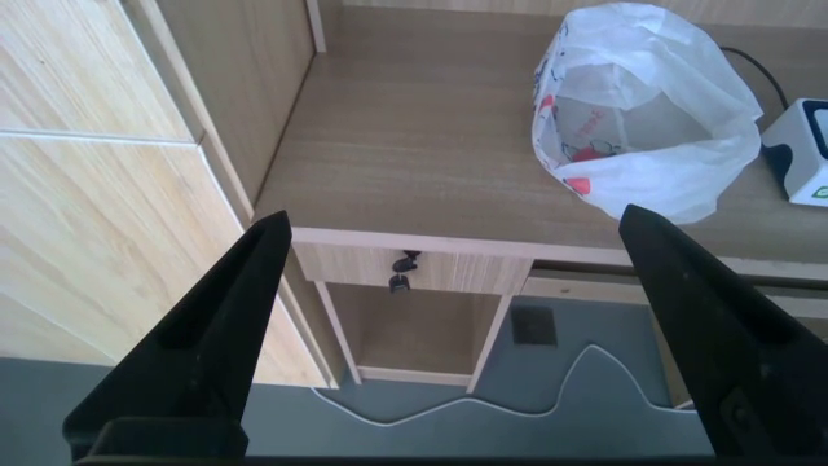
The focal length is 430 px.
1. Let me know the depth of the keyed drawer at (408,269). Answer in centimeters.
approximately 49.8 cm
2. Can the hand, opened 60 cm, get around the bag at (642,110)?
yes
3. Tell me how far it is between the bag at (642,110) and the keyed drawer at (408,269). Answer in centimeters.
approximately 38.3 cm
